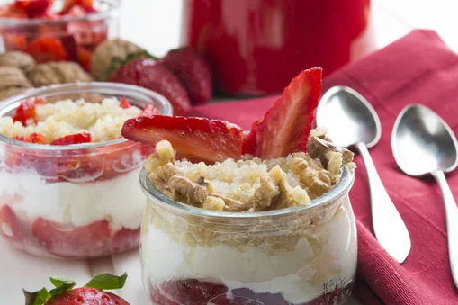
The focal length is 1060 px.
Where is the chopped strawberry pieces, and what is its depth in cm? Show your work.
Location: (188, 136)
Endpoints: (123, 126), (241, 145)
Size in the image = sqrt((241 - 123)^2 + (145 - 126)^2) = 120 px
True size ≈ 4.6 cm
Distance = focal length * true size / size in the image = 1060 * 4.6 / 120 = 40.6 cm
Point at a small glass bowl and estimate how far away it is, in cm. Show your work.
Location: (249, 263)
Endpoints: (143, 264), (355, 261)
Size in the image = sqrt((355 - 143)^2 + (264 - 261)^2) = 212 px
True size ≈ 7.8 cm
Distance = focal length * true size / size in the image = 1060 * 7.8 / 212 = 39.0 cm
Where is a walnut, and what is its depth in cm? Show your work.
Location: (58, 74)
Endpoints: (28, 75), (88, 74)
Size in the image = sqrt((88 - 28)^2 + (75 - 74)^2) = 60 px
True size ≈ 3.4 cm
Distance = focal length * true size / size in the image = 1060 * 3.4 / 60 = 60.1 cm
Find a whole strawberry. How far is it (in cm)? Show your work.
Location: (154, 81)
Endpoints: (122, 65), (189, 101)
Size in the image = sqrt((189 - 122)^2 + (101 - 65)^2) = 76 px
True size ≈ 4.2 cm
Distance = focal length * true size / size in the image = 1060 * 4.2 / 76 = 58.6 cm
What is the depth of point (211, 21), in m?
0.619
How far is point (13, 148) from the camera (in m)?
0.448
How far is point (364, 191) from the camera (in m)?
0.484
